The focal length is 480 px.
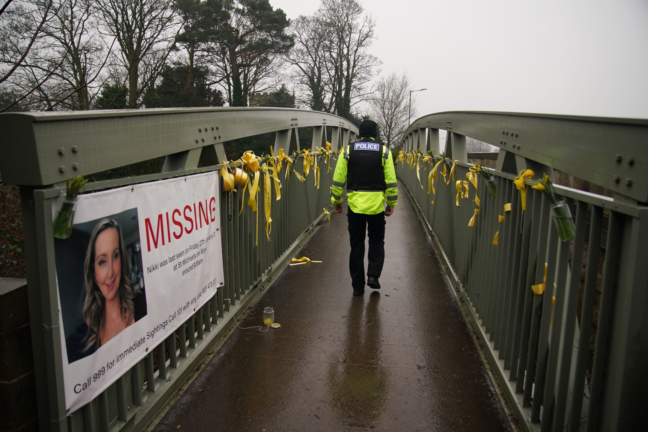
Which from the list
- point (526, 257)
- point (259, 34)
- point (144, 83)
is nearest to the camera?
point (526, 257)

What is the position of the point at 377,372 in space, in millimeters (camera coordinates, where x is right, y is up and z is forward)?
(391, -1137, 3492)

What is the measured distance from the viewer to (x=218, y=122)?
4.06 meters

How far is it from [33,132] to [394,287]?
4307 mm

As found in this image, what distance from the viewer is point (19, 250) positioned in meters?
5.11

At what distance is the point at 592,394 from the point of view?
1.91m

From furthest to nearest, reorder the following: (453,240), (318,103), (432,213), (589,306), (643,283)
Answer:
(318,103), (432,213), (453,240), (589,306), (643,283)

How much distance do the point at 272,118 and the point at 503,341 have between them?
3.92 metres

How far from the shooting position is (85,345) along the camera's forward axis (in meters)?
2.18

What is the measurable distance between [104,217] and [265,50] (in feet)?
93.3

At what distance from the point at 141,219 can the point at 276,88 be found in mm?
31433

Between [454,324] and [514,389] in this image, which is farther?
[454,324]

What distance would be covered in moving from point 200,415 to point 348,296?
8.29 feet

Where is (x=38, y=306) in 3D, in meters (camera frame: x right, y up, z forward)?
(-1.19, -0.38, 2.01)

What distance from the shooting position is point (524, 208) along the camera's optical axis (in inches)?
113

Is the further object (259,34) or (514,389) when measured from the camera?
(259,34)

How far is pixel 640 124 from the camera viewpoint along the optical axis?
177cm

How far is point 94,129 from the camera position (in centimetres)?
226

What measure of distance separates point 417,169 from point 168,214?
28.3ft

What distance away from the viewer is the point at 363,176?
518 centimetres

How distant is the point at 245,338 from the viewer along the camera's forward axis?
4035mm

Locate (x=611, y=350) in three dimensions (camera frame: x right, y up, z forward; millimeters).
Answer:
(1102, -515, 1847)

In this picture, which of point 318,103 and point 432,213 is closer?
point 432,213
